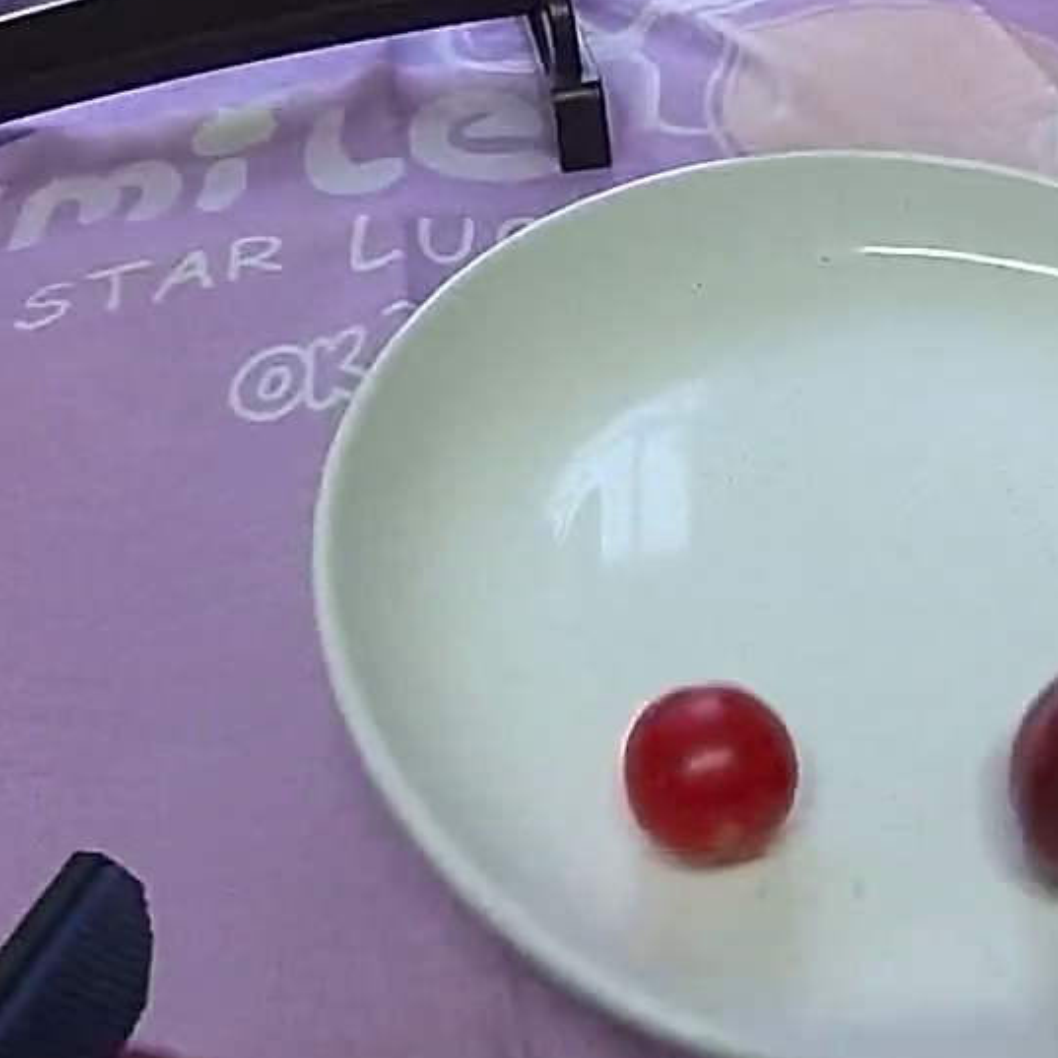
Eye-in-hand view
Question: If the small red tomato at (x=710, y=769) rested centered on top of the white plate at (x=863, y=440), would it hide the white plate at (x=863, y=440) from a camera looking straight down?
Answer: no

Question: If a slot were cut just big enough for the small red tomato at (x=710, y=769) to pass through lying flat, could the white plate at (x=863, y=440) also pass through it?
Answer: no

